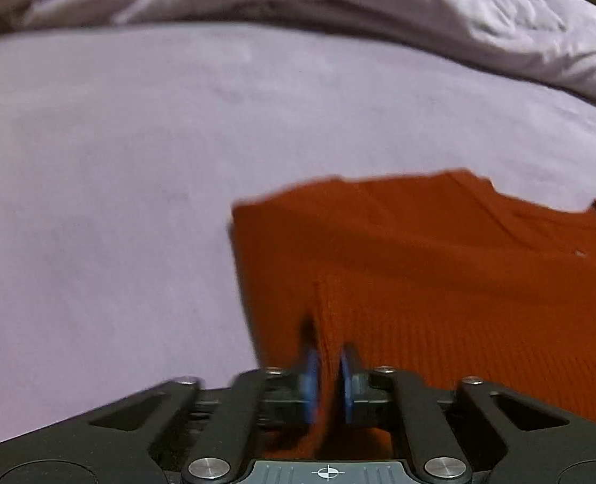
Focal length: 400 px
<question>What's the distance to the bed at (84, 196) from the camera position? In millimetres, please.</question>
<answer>239</answer>
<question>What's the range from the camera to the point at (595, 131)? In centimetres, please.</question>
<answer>49.2</answer>
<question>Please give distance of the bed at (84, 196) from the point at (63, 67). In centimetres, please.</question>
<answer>30.0</answer>
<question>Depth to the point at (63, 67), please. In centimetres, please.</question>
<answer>41.0</answer>
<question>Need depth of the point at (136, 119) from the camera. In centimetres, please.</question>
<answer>31.9</answer>
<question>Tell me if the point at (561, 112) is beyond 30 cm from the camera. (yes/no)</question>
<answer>yes</answer>
